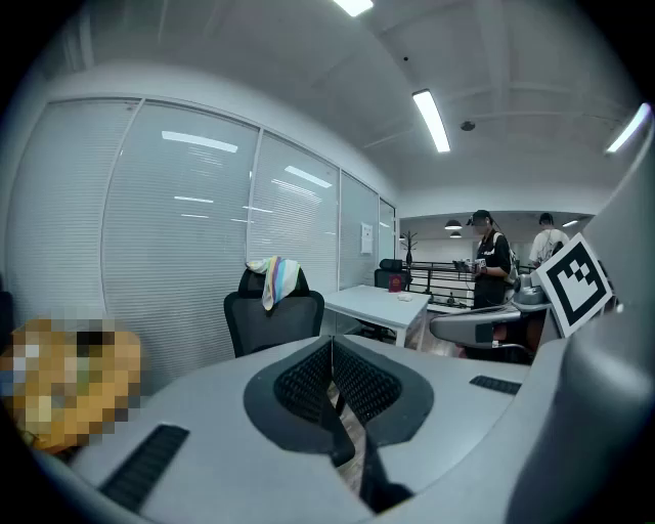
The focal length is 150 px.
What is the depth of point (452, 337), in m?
0.129
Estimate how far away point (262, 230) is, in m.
1.179
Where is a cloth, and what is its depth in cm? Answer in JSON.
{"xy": [280, 271], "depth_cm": 71.1}
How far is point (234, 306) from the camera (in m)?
0.667
